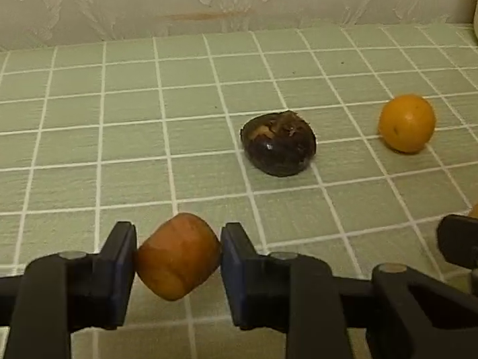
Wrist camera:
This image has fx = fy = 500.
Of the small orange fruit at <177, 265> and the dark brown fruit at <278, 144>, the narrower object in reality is the small orange fruit.
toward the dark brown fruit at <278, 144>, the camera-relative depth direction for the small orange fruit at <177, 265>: farther
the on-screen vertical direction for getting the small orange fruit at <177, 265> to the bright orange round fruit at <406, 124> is up
